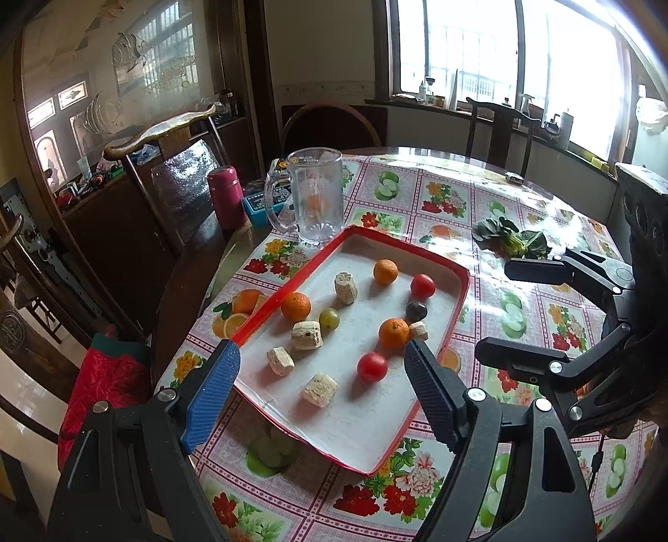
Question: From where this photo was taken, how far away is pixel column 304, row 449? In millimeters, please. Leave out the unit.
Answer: 208

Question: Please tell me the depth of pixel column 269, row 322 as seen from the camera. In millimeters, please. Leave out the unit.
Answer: 313

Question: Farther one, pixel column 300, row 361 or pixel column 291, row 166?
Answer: pixel column 291, row 166

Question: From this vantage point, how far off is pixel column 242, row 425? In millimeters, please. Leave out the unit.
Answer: 226

